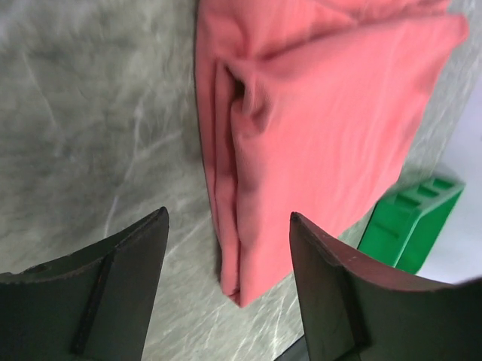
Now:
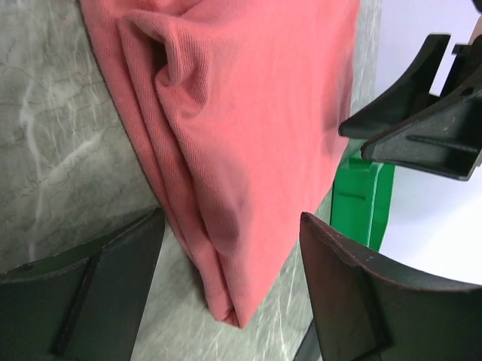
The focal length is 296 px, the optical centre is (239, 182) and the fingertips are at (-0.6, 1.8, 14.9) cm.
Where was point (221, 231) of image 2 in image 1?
[247, 227]
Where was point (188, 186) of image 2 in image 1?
[233, 186]
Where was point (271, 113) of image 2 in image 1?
[320, 142]
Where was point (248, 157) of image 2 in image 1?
[288, 175]
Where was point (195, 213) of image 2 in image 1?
[232, 206]
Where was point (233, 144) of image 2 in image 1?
[279, 162]
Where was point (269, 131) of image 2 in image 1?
[313, 157]
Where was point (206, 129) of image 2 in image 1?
[260, 148]
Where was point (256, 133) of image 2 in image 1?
[301, 156]
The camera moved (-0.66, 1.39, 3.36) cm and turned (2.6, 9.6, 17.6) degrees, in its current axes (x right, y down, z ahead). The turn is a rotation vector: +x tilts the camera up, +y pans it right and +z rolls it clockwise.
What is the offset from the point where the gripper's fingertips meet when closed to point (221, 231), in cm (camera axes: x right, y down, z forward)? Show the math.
Match in image 1: (247, 227)
Lens distortion: small
With the camera's turn undone = (247, 227) rotated by (-2.6, -9.6, -17.6) degrees = (213, 244)
Disparity in y = 244 - 231 = 13 px
Pixels from centre = 244 - 182 = 62 px
Depth = (focal length · move down - pixels from centre · move ahead) / disparity = (296 · 1.39 - 62 · 3.36) / 13 = (411.44 - 208.32) / 13 = 203.12 / 13 = 15.6 cm
Right of the camera = (x - centre x) · depth / focal length = (221 - 239) · 15.6 / 296 = -0.9 cm
Down from the camera = (y - centre y) · depth / focal length = (231 - 182) · 15.6 / 296 = 2.6 cm
Offset = (right, down, depth) - fingertips = (-0.9, 2.6, 15.6) - (-0.6, 1.8, 14.9) = (-0.3, 0.8, 0.7) cm
Would closing now pinch that exact spot? maybe
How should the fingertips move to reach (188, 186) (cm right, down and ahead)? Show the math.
Match in image 1: (233, 186)
Lens distortion: small
With the camera's turn undone = (233, 186) rotated by (-2.6, -9.6, -17.6) degrees = (187, 209)
Disparity in y = 209 - 186 = 23 px
Pixels from centre = 209 - 182 = 27 px
Depth = (focal length · move down - pixels from centre · move ahead) / disparity = (296 · 1.39 - 27 · 3.36) / 23 = (411.44 - 90.72) / 23 = 320.72 / 23 = 13.9 cm
Right of the camera = (x - centre x) · depth / focal length = (188 - 239) · 13.9 / 296 = -2.4 cm
Down from the camera = (y - centre y) · depth / focal length = (186 - 182) · 13.9 / 296 = 0.2 cm
Offset = (right, down, depth) - fingertips = (-2.4, 0.2, 13.9) - (-0.6, 1.8, 14.9) = (-1.8, -1.6, -1.0) cm
Would closing now pinch that exact spot? maybe
